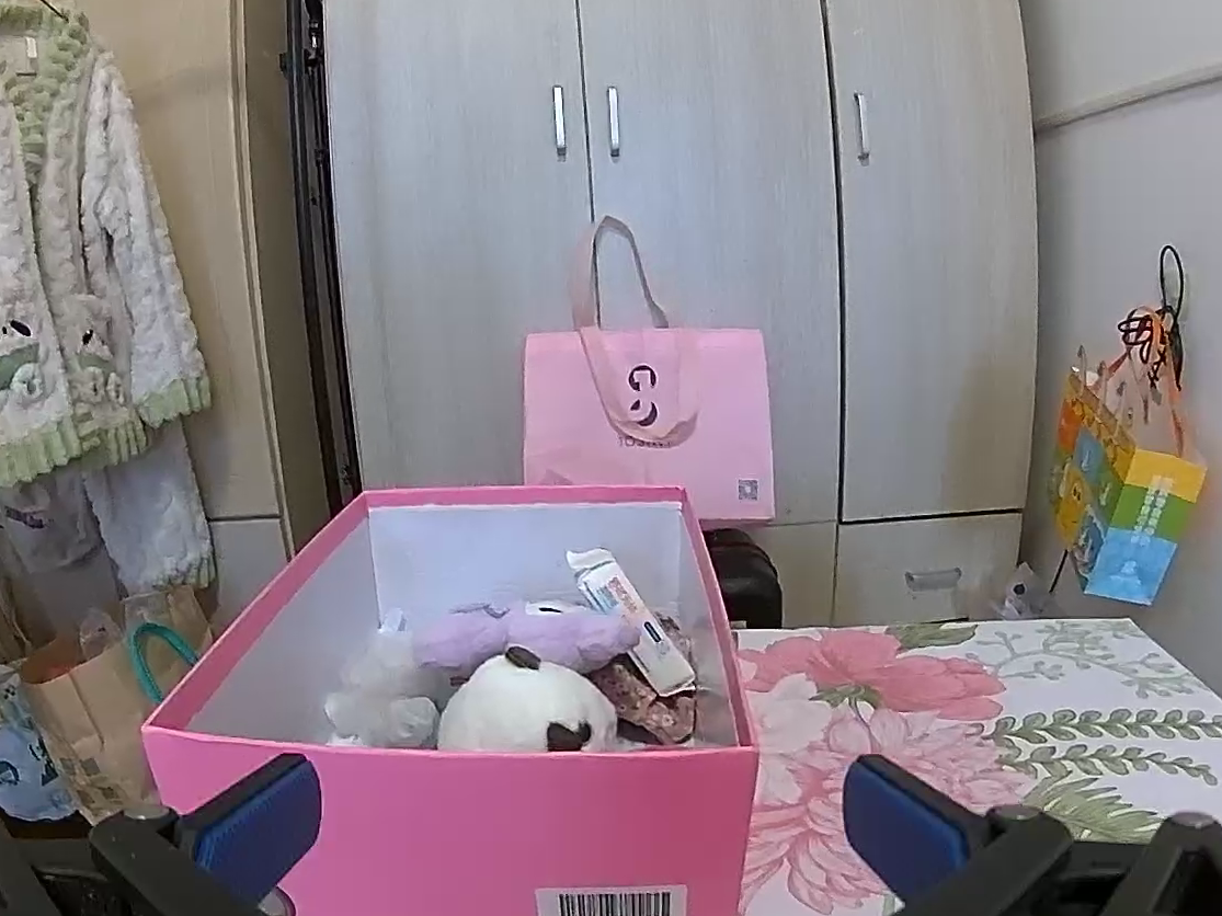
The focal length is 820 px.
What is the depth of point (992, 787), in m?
0.371
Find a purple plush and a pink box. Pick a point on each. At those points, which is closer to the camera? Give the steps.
Purple plush: at (584, 639), depth: about 38.3 cm
Pink box: at (432, 866), depth: about 25.5 cm
Compare the depths: 25.5 < 38.3
Closer: pink box
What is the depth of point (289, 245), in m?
1.229
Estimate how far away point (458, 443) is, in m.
1.141
